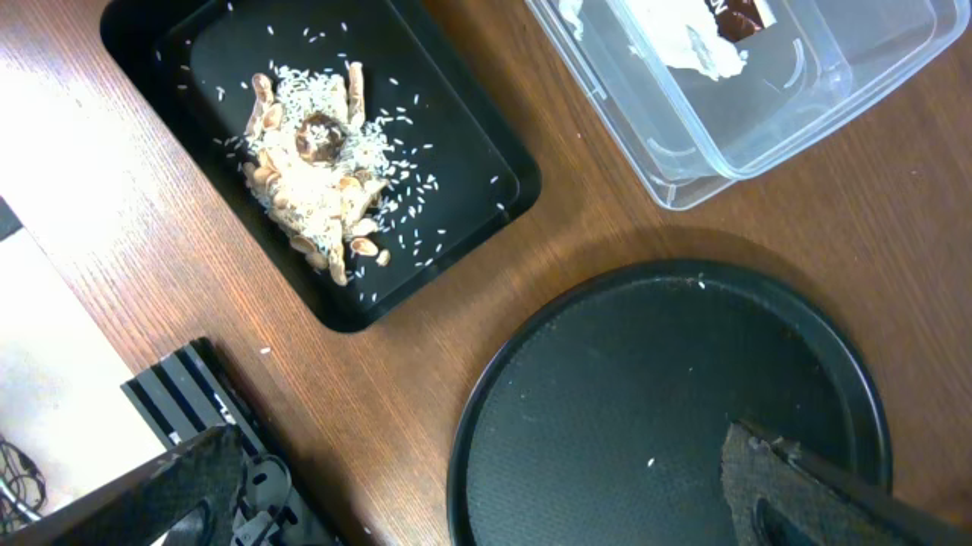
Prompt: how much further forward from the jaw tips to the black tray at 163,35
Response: about 32.6 centimeters

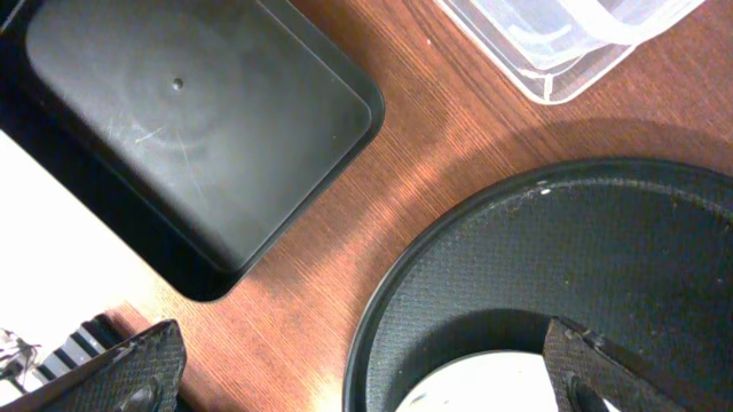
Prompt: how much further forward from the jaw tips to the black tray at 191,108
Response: about 20.5 centimeters

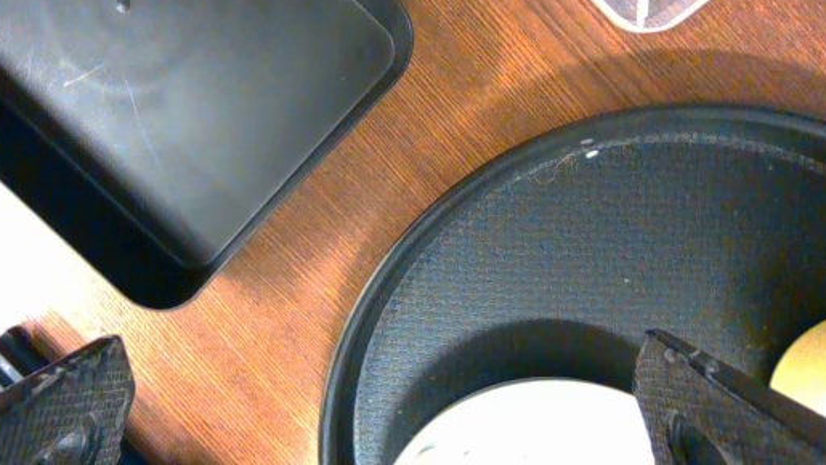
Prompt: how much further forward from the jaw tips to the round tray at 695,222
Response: about 15.6 centimeters

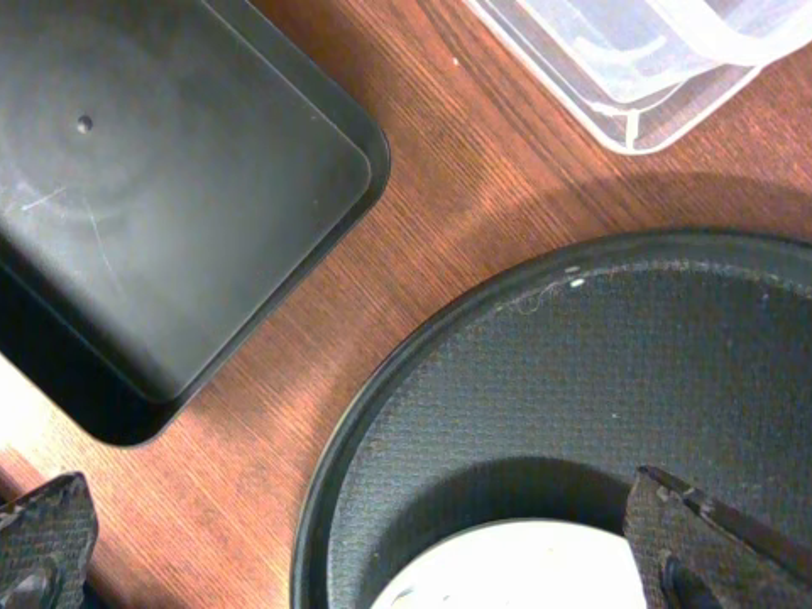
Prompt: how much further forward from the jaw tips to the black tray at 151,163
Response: about 20.2 centimeters

